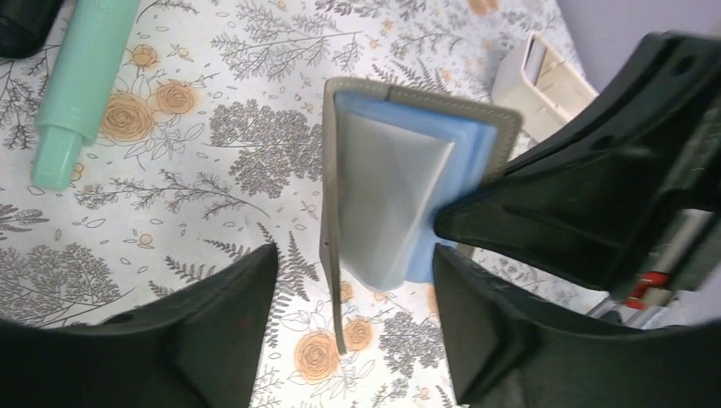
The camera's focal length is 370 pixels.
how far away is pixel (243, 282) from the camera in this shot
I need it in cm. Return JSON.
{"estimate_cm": 10.3}
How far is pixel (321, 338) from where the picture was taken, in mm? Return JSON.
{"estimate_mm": 305}
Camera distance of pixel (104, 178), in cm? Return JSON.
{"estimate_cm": 25.4}
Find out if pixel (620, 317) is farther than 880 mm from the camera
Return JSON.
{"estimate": false}
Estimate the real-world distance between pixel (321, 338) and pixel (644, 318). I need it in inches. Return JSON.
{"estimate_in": 21.3}
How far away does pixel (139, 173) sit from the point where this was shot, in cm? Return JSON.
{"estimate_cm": 26.6}
